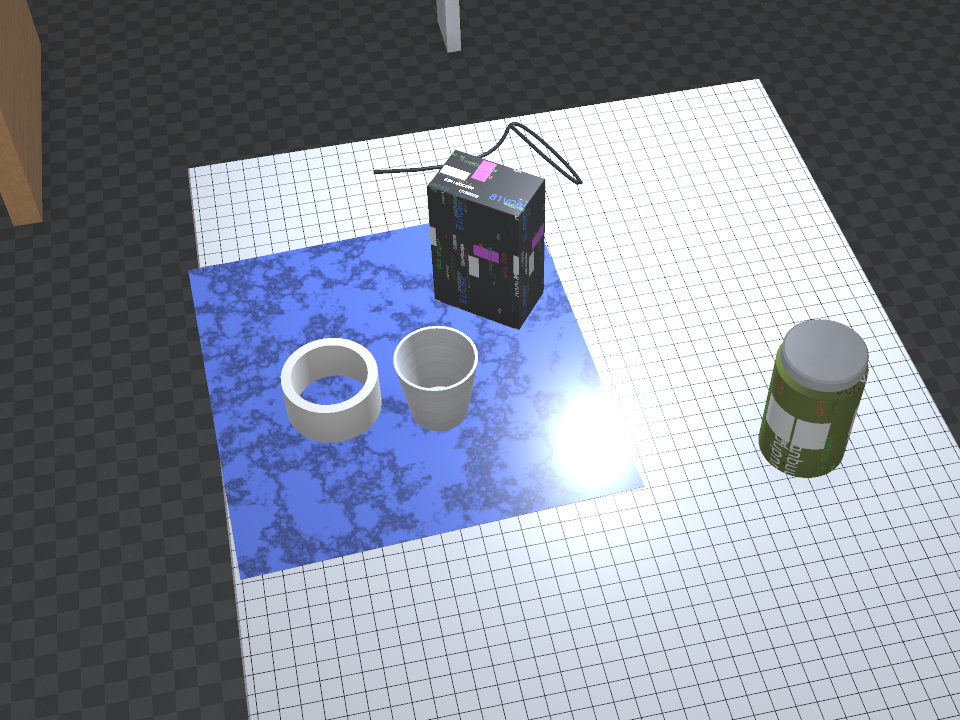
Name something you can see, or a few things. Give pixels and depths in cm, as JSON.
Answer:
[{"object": "box", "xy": [487, 238], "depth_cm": 136.6}]

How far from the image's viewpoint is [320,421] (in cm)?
133.5

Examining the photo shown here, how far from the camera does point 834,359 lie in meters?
1.225

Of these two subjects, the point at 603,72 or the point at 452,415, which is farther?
the point at 603,72

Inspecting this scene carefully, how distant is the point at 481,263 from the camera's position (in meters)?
1.398

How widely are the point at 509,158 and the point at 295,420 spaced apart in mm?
454

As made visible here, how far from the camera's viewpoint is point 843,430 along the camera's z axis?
1268 mm

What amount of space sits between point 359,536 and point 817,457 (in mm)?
435

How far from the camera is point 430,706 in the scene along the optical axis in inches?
46.39

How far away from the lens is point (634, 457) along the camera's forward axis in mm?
1341

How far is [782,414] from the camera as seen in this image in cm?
126.5

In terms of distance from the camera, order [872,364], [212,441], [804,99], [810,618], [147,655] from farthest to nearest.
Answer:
[804,99], [212,441], [147,655], [872,364], [810,618]

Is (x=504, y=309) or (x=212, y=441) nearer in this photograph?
(x=504, y=309)

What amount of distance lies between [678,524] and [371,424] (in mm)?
318

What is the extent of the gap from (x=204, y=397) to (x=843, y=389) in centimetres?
160.9

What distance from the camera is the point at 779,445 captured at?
1.296 metres

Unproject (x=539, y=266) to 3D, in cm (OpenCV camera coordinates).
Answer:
(6.2, -9.7, 143.7)

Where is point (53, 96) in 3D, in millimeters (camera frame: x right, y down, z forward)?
(-981, -606, 3171)
